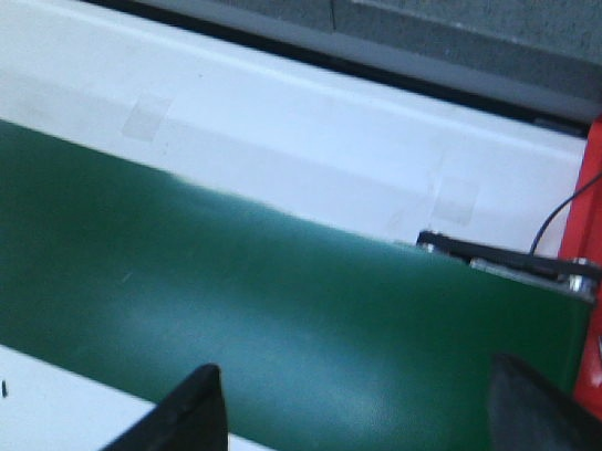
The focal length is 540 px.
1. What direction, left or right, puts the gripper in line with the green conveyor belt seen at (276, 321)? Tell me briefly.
Easy: left.
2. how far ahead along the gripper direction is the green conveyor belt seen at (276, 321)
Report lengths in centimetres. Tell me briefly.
About 20.3 cm along the axis.
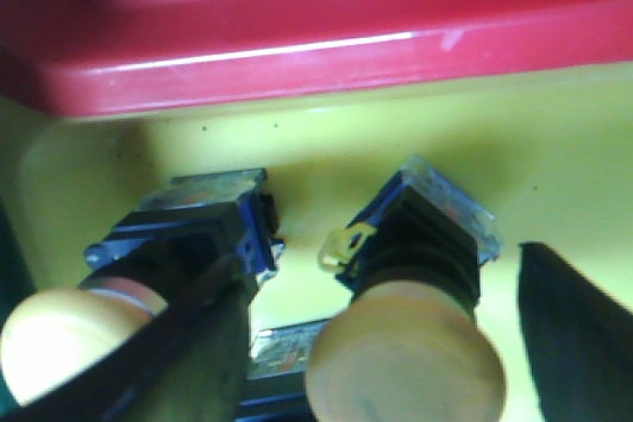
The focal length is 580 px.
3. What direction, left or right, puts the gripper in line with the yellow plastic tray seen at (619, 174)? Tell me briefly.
Easy: right.
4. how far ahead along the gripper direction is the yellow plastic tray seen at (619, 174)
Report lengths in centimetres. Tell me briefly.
About 5.6 cm along the axis.
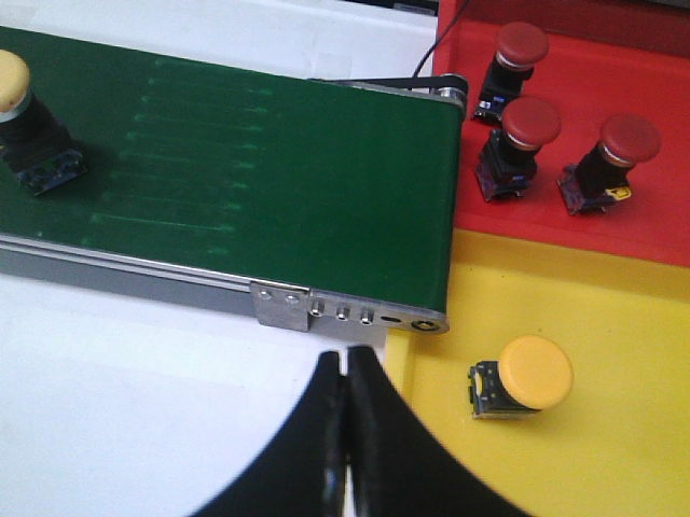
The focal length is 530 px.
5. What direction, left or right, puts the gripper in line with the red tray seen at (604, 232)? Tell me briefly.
Easy: right.
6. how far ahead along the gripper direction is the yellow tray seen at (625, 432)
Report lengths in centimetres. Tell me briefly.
About 17.6 cm along the axis.
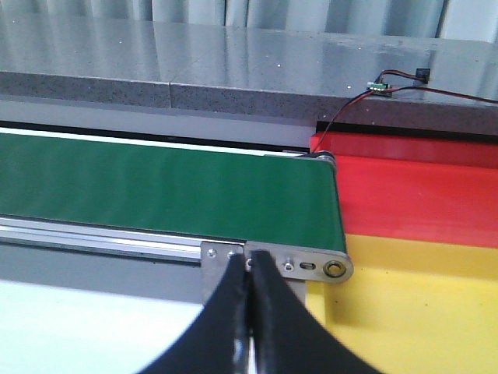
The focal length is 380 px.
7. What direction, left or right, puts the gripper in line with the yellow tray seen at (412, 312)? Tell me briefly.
Easy: right.
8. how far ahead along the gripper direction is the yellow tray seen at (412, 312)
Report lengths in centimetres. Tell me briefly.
About 16.6 cm along the axis.
